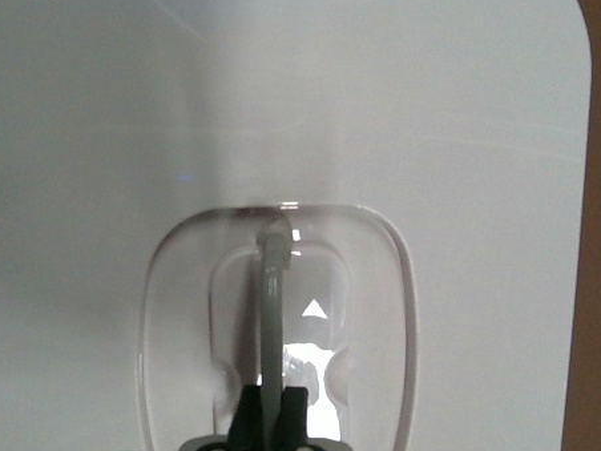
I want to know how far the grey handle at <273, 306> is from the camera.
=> Its depth is about 17.5 cm.
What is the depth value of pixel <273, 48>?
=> It's 20.0 cm away.
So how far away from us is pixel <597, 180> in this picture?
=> Pixel <597, 180> sits about 38.2 cm away.
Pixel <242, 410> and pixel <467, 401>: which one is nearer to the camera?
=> Going with pixel <242, 410>.
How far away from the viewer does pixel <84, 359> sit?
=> Estimated at 20.9 cm.
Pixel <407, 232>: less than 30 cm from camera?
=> Yes
